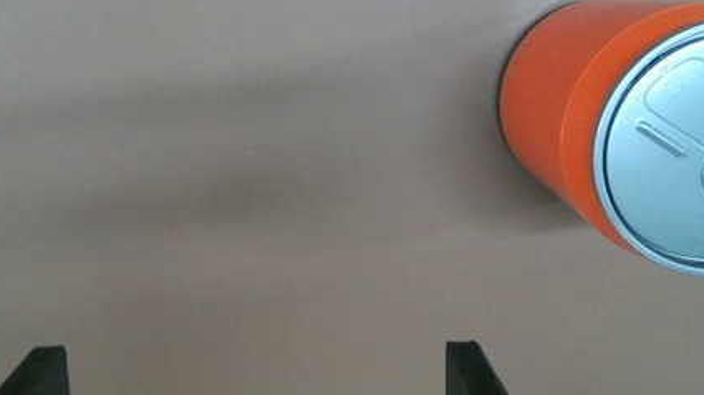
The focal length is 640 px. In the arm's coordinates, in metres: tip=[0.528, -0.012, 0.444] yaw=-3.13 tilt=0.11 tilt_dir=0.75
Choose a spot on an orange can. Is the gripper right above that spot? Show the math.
Orange can: at (670, 145)
Where the gripper would land: (324, 92)
Offset right in the image ≈ 0.221 m
Offset up in the image ≈ -0.003 m
Image right, in the arm's axes = (cos(yaw), sin(yaw)) = (cos(-3.13), sin(-3.13)) = (-1.000, -0.012)
Image up, in the arm's axes = (-sin(yaw), cos(yaw)) = (0.012, -1.000)
Move = offset right * image right + offset up * image up = 0.221 * (-1.000, -0.012) + (-0.003) * (0.012, -1.000) = (-0.221, 0.000) m
Goal = tip + move = (0.528, -0.012) + (-0.221, 0.000) = (0.307, -0.012) m
Distance to move = sqrt((-0.221)^2 + 0.000^2) = 0.221 m
Lined up (within 0.02 m)? 0.221 >= 0.02, so no
